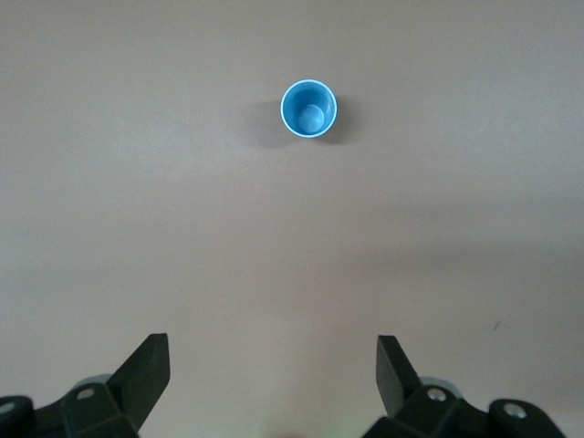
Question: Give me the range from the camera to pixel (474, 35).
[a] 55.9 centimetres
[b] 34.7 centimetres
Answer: a

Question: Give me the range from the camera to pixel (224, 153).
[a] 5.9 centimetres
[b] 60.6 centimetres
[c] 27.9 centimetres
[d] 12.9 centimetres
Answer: b

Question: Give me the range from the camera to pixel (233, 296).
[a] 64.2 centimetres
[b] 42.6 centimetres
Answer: a

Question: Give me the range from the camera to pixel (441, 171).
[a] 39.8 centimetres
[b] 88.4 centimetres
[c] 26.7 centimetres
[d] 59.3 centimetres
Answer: d

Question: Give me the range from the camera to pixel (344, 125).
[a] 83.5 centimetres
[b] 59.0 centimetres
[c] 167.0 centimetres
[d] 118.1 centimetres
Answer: b

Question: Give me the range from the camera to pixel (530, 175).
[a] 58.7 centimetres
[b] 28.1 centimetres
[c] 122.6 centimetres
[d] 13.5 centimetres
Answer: a

